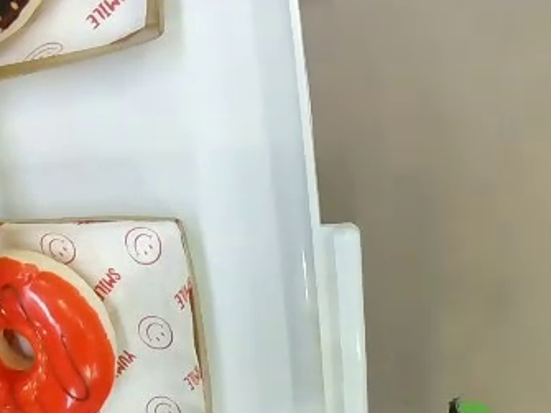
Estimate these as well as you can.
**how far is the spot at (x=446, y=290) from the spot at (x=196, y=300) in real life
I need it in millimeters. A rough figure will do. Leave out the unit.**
114

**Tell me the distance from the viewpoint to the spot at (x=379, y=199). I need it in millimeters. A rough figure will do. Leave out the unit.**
255

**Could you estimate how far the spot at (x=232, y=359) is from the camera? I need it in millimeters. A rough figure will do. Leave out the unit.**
269

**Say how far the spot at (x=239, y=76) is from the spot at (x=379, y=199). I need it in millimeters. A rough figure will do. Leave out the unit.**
79

